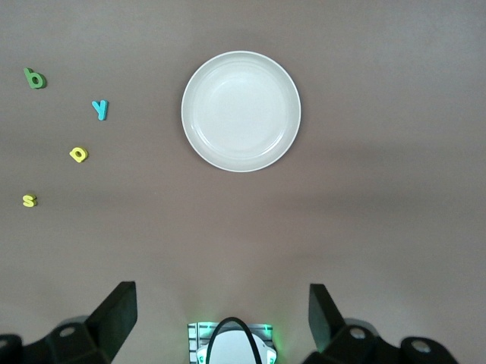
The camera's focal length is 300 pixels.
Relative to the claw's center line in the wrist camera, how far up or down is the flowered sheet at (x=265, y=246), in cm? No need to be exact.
This image doesn't seem to have a flowered sheet in it.
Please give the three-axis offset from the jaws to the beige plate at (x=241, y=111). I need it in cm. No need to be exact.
1 centimetre right, 14 centimetres up and 36 centimetres forward in the hand's frame.
